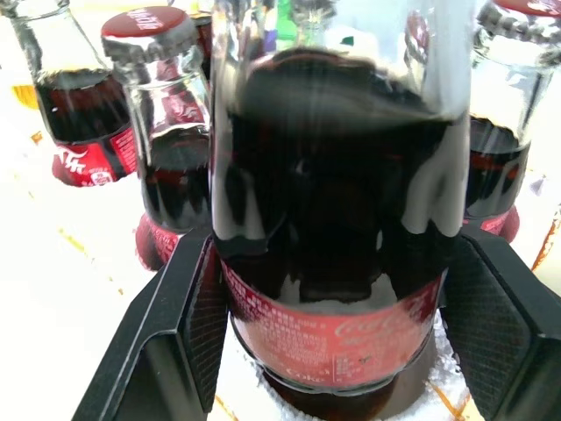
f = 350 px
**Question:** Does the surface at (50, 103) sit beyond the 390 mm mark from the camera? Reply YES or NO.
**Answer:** NO.

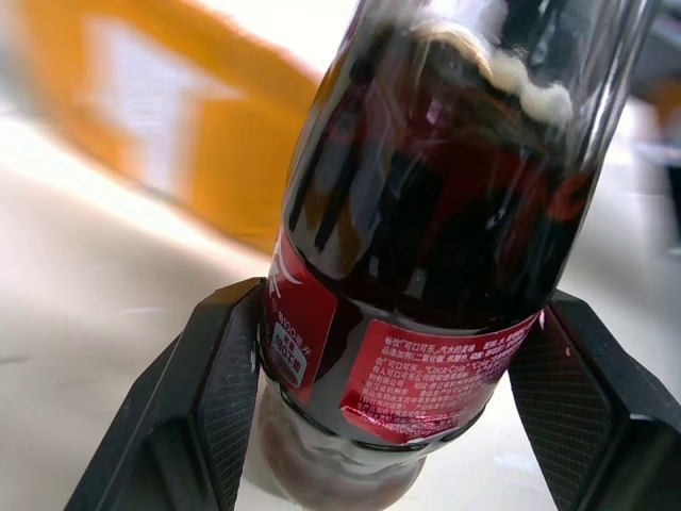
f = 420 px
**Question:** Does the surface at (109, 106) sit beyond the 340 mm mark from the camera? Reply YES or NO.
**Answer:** NO.

